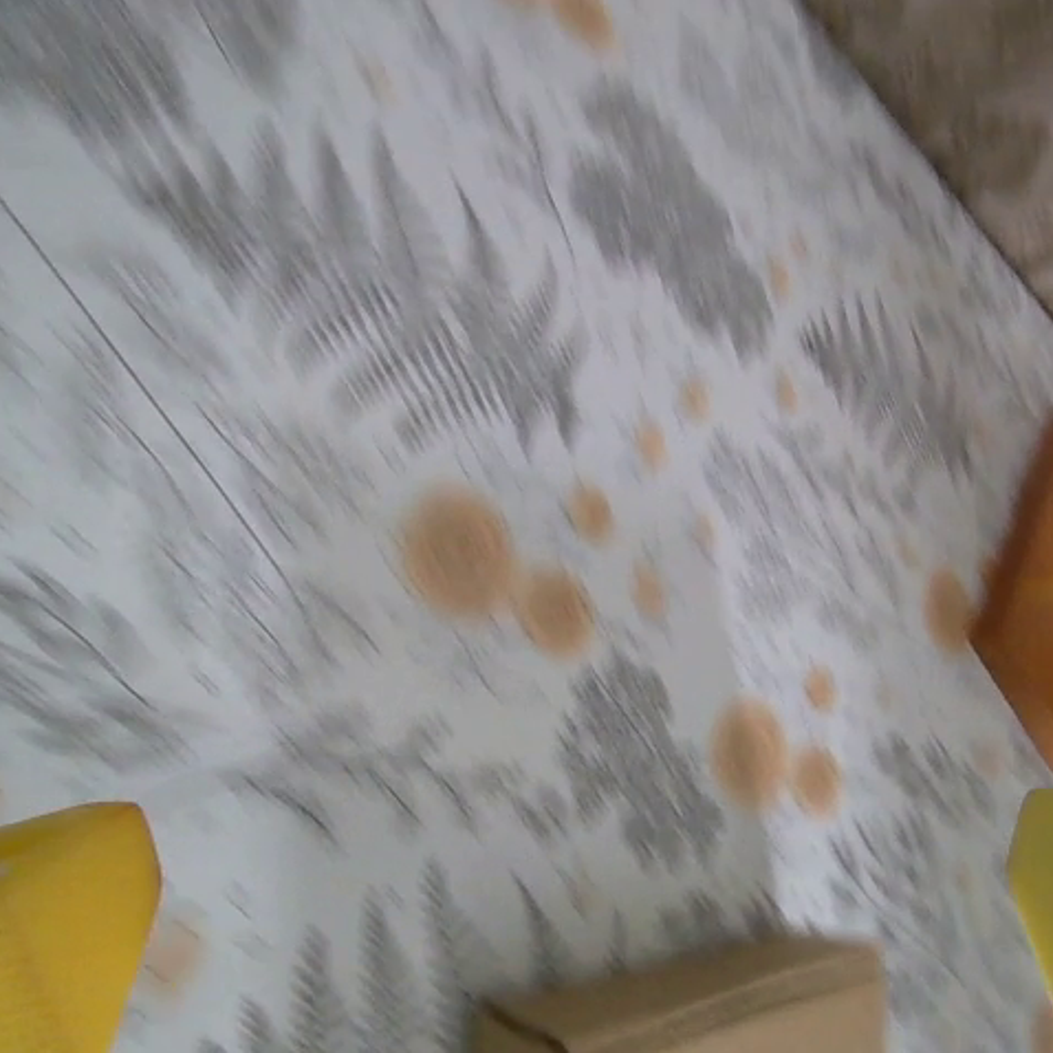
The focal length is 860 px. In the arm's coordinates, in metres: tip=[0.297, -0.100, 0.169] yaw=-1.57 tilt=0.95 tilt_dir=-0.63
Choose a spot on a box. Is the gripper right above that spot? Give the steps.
Box: at (791, 992)
Where the gripper would land: (183, 797)
Gap right in the image ≈ 0.177 m
Gap up in the image ≈ -0.064 m
Image right, in the arm's axes = (cos(yaw), sin(yaw)) = (cos(-1.57), sin(-1.57)) = (0.001, -1.000)
Image up, in the arm's axes = (-sin(yaw), cos(yaw)) = (1.000, 0.001)
Move = gap right * image right + gap up * image up = 0.177 * (0.001, -1.000) + (-0.064) * (1.000, 0.001) = (-0.064, -0.177) m
New position = tip + move = (0.297, -0.100) + (-0.064, -0.177) = (0.233, -0.277) m
Distance to move = sqrt((-0.064)^2 + (-0.177)^2) = 0.188 m
Lined up (within 0.02 m)? 0.188 >= 0.02, so no
